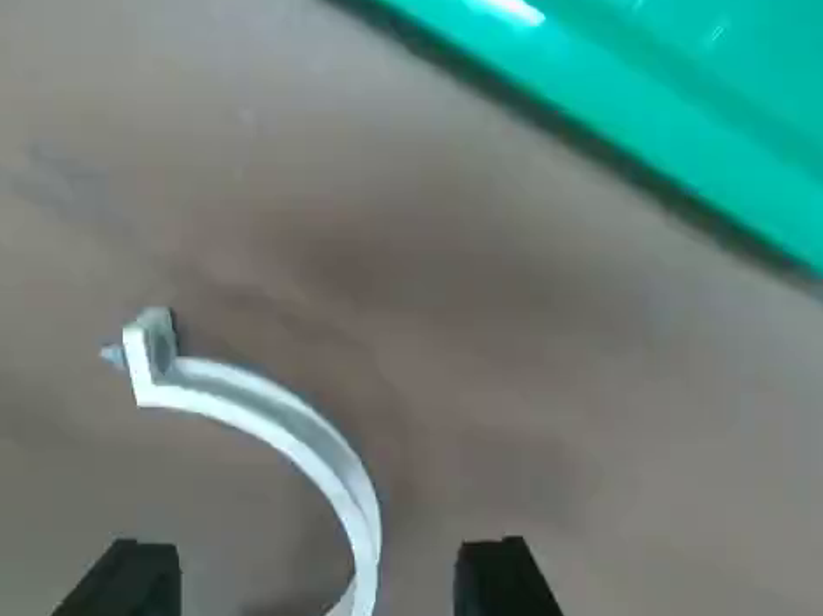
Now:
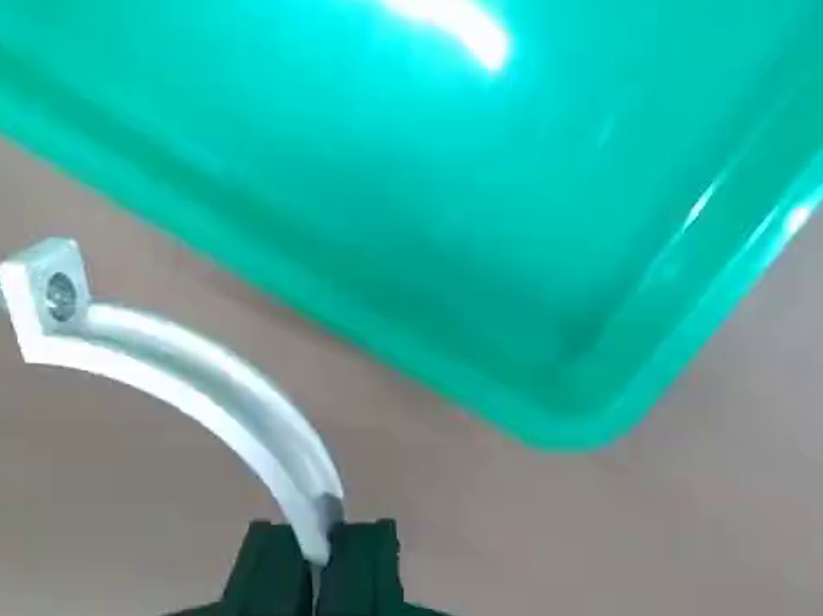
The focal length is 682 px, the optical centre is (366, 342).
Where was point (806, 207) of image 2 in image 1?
out of view
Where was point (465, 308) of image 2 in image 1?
[781, 89]
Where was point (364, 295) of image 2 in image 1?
[613, 46]
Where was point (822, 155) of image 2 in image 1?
out of view
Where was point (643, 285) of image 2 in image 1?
out of view
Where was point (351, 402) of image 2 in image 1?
[549, 283]
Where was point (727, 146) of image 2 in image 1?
out of view
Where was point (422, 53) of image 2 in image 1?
out of view
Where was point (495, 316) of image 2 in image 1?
out of view
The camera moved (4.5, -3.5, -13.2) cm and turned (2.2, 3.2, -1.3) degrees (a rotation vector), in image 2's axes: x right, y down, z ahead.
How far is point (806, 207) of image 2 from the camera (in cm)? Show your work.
In image 1: out of view, so can't triangulate
Estimated depth ≈ 24.6 cm
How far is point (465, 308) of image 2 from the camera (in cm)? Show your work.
In image 1: (781, 89)
Lens distortion: small
Without the rotation = (781, 89) rotated by (-2.2, -3.2, 1.3) degrees = (731, 134)
Disparity in x = 731 - 465 = 266 px
Pixels from centre = 731 - 366 = 365 px
Depth = (focal length · move right - pixels from centre · move ahead) / disparity = (682 · 4.5 - 365 · (-13.2)) / 266 = (3069 - (-4818)) / 266 = 7887 / 266 = 29.7 cm
